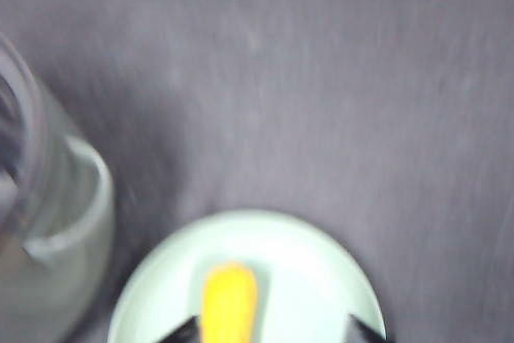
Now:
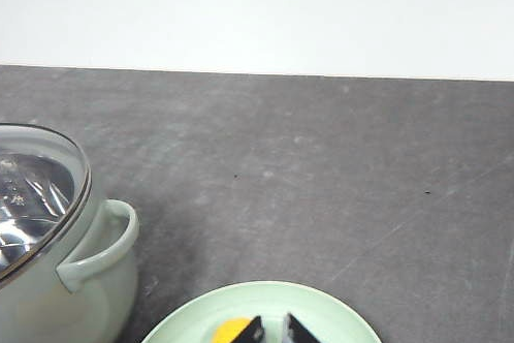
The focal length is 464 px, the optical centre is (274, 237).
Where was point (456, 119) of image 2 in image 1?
out of view
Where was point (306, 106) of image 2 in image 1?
out of view
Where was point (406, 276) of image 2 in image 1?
[406, 199]
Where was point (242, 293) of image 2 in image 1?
[231, 224]
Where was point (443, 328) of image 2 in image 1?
[437, 264]
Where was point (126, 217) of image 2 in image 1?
[95, 168]
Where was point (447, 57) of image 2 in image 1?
out of view
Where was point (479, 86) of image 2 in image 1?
out of view
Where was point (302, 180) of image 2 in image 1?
[297, 53]
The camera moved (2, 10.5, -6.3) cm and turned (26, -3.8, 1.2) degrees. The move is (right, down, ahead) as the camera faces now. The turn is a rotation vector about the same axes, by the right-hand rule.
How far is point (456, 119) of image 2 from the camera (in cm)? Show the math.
Same point in image 1: out of view, so can't triangulate
Depth by eye ≈ 61.8 cm
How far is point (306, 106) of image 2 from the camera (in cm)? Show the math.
Same point in image 1: out of view, so can't triangulate
Depth by eye ≈ 68.6 cm
